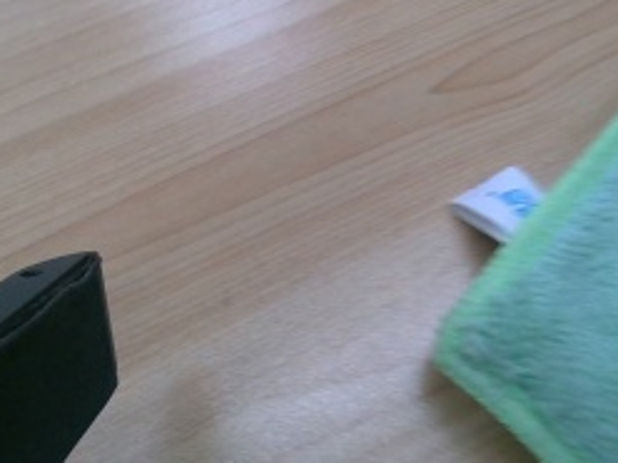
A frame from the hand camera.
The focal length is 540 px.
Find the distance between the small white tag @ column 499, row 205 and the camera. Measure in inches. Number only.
5.5

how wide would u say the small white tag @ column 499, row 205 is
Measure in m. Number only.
0.014

